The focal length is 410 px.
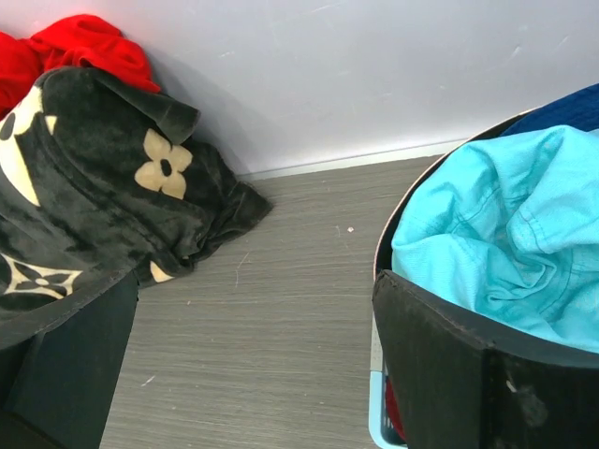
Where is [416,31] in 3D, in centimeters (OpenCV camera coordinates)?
(12.5, -20.9, 45.1)

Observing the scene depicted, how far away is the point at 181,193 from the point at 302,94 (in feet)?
0.689

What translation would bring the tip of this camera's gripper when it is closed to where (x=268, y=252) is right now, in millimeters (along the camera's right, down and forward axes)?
(-29, 21, 444)

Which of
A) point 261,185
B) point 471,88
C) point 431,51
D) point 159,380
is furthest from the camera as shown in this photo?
point 261,185

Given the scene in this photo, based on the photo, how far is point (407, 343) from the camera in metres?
0.118

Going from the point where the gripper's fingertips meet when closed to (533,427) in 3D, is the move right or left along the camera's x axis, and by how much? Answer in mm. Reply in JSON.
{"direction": "right", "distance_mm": 55}

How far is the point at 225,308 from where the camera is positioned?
0.571 m

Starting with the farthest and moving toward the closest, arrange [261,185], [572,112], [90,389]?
1. [261,185]
2. [572,112]
3. [90,389]

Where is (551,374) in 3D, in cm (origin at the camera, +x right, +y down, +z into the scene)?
(3.7, 2.2, 6.2)

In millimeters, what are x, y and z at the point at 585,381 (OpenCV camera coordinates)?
(37, 21, 56)

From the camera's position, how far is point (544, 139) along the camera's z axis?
0.279 metres

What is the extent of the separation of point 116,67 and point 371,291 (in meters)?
0.399

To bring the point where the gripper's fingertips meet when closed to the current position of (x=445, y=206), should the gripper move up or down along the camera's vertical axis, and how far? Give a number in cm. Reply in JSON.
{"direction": "up", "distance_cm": 3.3}

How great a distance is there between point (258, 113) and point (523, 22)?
12.64 inches

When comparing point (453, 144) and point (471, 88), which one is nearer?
point (471, 88)

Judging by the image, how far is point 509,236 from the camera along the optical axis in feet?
0.979

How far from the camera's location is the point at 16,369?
7.1 cm

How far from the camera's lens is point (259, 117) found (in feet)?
1.905

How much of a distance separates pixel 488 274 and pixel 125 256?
1.505ft

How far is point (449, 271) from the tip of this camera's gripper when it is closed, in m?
0.189

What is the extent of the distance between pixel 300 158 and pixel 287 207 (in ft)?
0.280

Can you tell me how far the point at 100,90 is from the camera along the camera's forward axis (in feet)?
1.434

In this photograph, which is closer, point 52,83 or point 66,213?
point 52,83

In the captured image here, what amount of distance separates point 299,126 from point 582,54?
332mm

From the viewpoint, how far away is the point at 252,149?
2.105ft

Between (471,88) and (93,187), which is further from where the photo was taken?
(471,88)

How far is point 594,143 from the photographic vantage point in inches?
10.36
